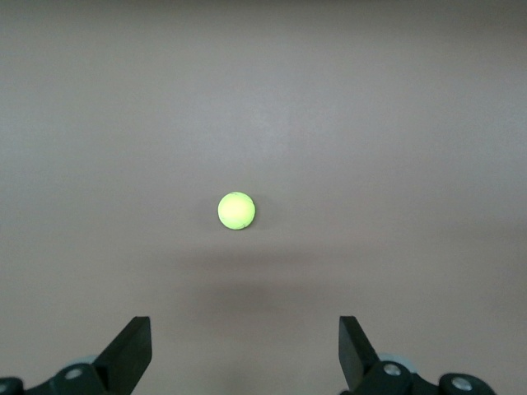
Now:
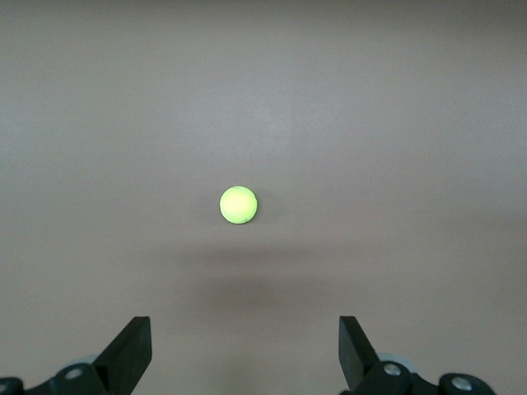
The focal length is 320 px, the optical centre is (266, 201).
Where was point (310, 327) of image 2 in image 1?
[309, 333]
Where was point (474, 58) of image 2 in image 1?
[469, 63]
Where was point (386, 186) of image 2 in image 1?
[383, 191]
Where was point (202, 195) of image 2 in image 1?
[201, 201]
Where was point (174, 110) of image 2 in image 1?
[172, 117]
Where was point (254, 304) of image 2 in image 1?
[253, 310]
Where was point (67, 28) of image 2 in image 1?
[67, 37]
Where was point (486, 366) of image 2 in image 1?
[486, 371]
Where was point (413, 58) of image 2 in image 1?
[409, 64]
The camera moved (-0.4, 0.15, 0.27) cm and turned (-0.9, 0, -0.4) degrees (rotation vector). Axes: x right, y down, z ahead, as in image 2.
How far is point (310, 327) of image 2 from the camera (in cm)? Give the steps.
Match in image 1: (309, 333)
Lens distortion: small
Corrected for the turn = (309, 333) rotated by (0.9, 0, 0.4) degrees = (308, 327)
Shift in x = 308 - 310 = -2 px, too small to triangulate
Estimated depth: about 61.9 cm
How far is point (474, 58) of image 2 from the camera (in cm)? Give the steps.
Match in image 1: (469, 63)
Lens distortion: small
Corrected for the turn = (469, 63) rotated by (0.9, 0, 0.4) degrees = (471, 58)
Shift in x = 471 - 474 = -3 px, too small to triangulate
Estimated depth: about 57.5 cm
